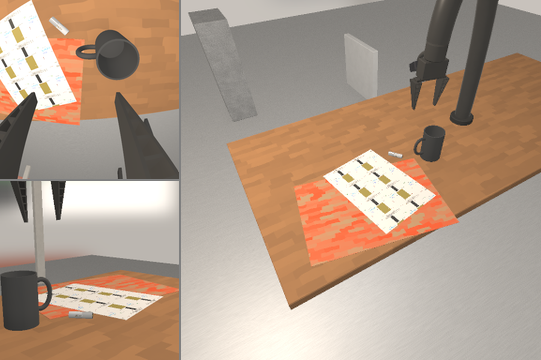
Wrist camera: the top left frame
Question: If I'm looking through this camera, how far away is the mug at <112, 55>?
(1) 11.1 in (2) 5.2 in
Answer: 1

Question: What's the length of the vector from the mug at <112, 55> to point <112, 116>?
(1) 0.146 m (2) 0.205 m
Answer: 2

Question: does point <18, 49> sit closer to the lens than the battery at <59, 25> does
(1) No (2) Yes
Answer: 1

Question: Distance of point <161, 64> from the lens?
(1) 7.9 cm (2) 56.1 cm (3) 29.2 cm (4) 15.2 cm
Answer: 3

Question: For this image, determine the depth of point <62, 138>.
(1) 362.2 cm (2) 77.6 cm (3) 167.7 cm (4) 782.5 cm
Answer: 3

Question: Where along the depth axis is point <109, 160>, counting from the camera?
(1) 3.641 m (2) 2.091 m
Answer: 2

